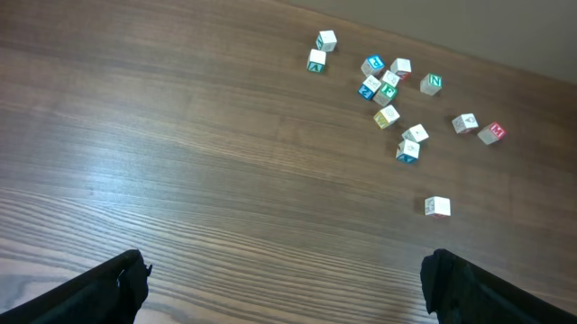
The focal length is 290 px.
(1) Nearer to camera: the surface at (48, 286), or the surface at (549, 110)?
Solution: the surface at (48, 286)
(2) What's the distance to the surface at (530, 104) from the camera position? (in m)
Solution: roughly 0.673 m
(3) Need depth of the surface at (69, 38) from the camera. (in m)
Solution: roughly 0.521 m
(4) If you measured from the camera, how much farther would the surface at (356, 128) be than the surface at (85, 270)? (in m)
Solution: roughly 0.160 m
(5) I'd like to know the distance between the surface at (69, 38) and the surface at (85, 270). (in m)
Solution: roughly 0.408 m
